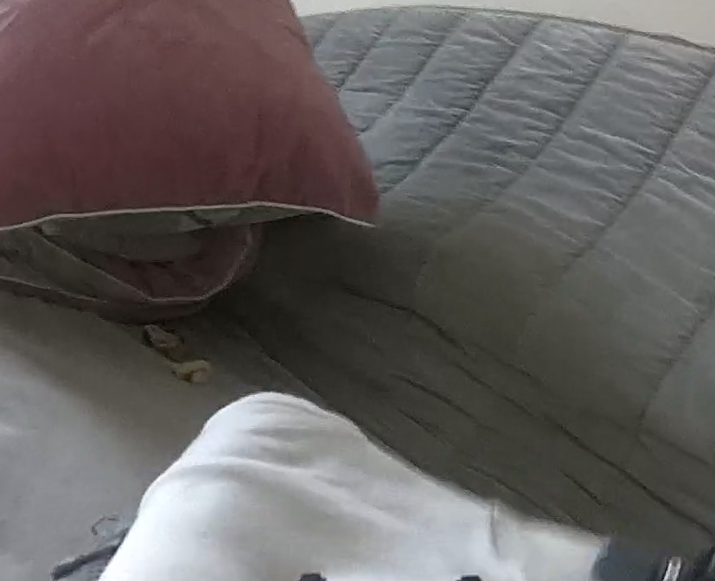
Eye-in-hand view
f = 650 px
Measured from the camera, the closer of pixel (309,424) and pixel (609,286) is pixel (309,424).
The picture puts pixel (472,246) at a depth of 0.641 m.
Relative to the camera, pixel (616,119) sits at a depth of 0.684 m.
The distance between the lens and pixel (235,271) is 0.747 m.
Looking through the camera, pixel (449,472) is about 0.547 m away.
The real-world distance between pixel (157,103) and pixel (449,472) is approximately 0.396 m.
